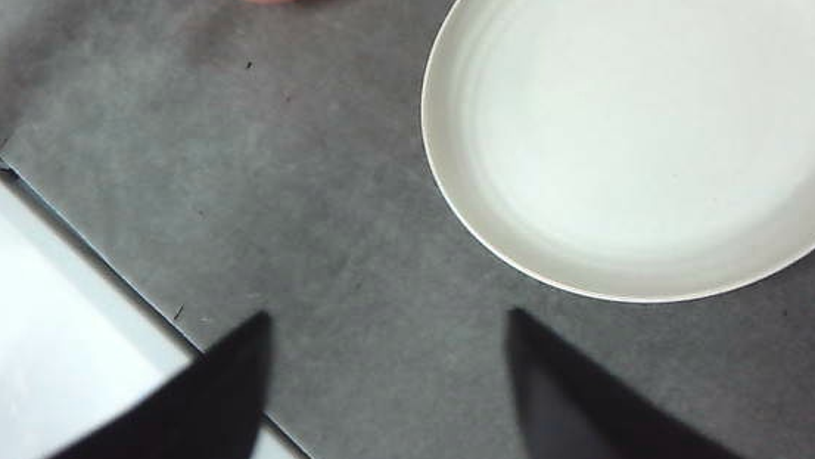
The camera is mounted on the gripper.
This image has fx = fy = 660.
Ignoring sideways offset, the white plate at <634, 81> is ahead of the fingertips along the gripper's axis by 21.3cm.
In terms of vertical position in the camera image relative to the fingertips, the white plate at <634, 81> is further up.
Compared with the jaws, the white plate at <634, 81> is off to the right.
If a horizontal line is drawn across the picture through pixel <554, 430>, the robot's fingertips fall above it.
